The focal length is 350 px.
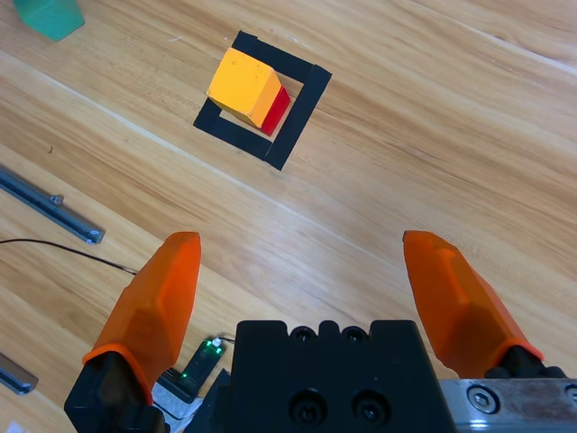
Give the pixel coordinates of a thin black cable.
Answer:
[63,248]

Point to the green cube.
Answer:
[50,16]

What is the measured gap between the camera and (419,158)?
31.8 centimetres

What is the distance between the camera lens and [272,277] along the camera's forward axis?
13.53 inches

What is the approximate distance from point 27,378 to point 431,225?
45.5 cm

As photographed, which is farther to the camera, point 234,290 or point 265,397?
point 234,290

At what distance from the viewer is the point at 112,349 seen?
86mm

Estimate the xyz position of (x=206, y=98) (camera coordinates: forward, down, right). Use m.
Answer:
(0.351, -0.125, -0.081)

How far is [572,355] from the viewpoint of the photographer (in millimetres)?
300

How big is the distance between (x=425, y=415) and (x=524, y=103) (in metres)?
0.33

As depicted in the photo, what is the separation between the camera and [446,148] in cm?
31.4

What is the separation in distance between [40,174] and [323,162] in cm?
31.1

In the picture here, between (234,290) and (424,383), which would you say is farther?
(234,290)

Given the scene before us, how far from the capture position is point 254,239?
346mm

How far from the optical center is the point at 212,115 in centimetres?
35.0

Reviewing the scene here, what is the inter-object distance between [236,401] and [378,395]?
0.091 feet

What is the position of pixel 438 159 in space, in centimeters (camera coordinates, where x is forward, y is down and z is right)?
(31.5, -5.8, 13.5)

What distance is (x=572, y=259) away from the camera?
299 mm

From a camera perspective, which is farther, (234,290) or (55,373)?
(55,373)
